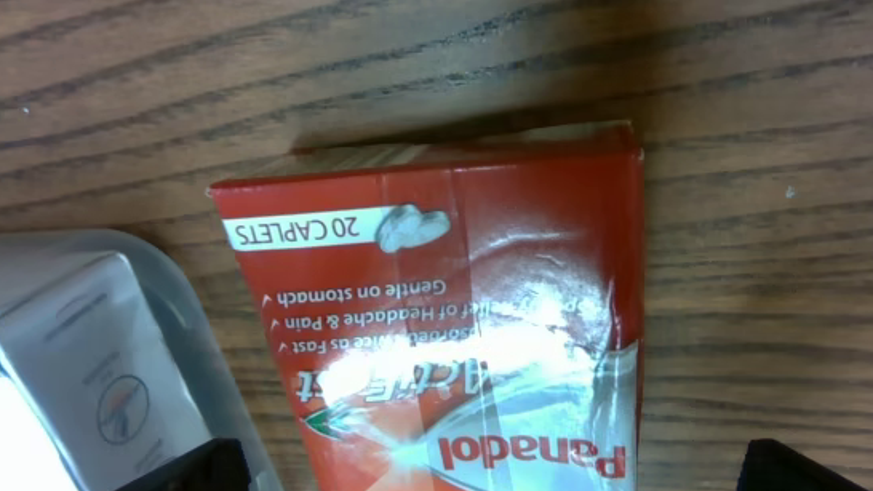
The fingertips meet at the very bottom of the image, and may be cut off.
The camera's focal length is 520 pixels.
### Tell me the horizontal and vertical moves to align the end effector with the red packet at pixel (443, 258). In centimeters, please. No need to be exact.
1 to the left; 4 up

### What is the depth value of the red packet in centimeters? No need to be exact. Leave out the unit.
9

